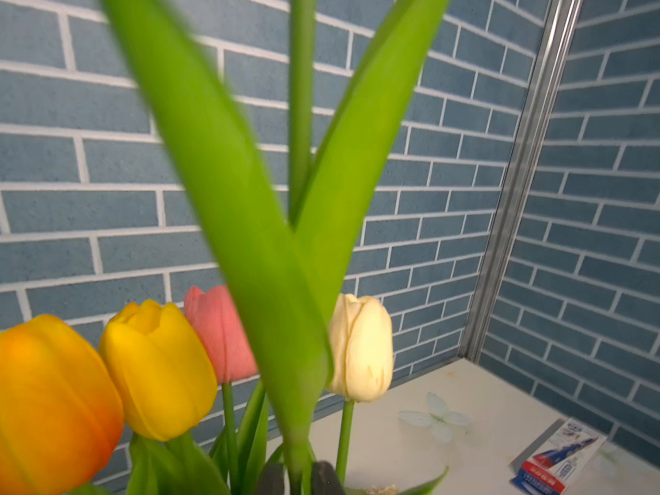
- Cutting a taut straight cable from the camera to each object, which object, the pink tulip at (x=211, y=313) or the orange tulip at (x=39, y=401), gets the longer cable?
- The pink tulip
- Reading the scene right to left like a line of text, which comes first, the pink tulip at (x=211, y=313) or the orange tulip at (x=39, y=401)?
- The pink tulip
- To centre the pink tulip at (x=211, y=313), which direction would be productive to pan, left or right?
- Left
- Compared with the pink tulip at (x=211, y=313), does the orange tulip at (x=39, y=401) need the focus ring turned more toward infinity?
- No
- Rotating the picture 90 degrees counterclockwise, which would sit farther right, the pink tulip at (x=211, y=313) or the orange tulip at (x=39, y=401)?
- The orange tulip
